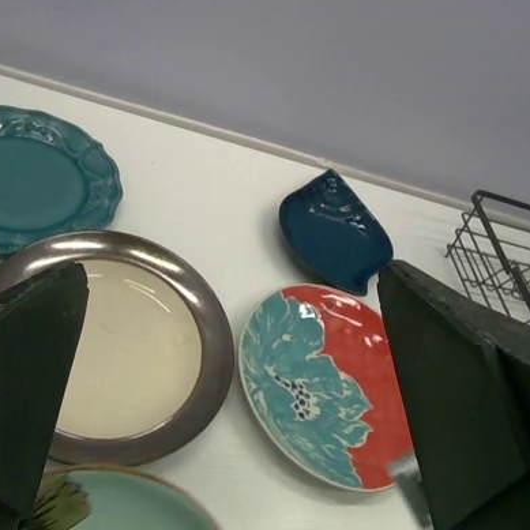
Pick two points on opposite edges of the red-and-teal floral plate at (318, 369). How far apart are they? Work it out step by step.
True size ~ 20.6 cm
Opposite edges: (296, 285), (344, 486)
Size in pixels = sqrt((344 - 296)**2 + (486 - 285)**2) = 207 px
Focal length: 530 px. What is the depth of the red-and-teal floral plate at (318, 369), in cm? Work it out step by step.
Depth = focal length * true size / size in pixels = 530 * 20.6 / 207 = 52.7 cm
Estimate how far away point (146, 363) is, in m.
0.464
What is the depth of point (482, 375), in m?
0.086
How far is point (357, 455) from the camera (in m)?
0.487
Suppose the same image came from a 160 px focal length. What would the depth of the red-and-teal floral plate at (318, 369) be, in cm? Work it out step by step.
Depth = focal length * true size / size in pixels = 160 * 20.6 / 207 = 15.9 cm
